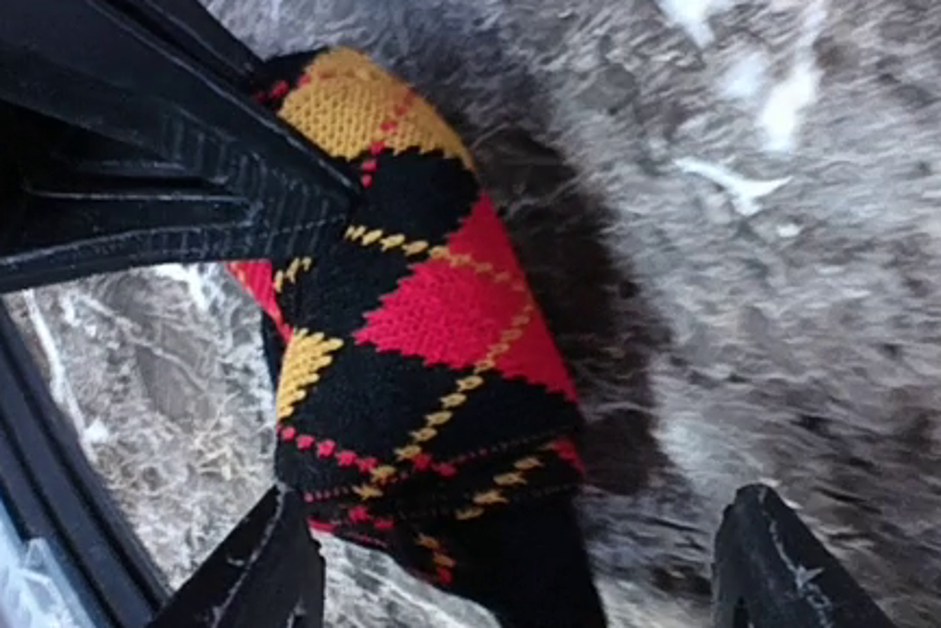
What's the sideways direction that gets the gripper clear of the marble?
Left

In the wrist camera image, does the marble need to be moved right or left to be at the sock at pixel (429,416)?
Left

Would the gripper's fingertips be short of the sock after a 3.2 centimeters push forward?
No

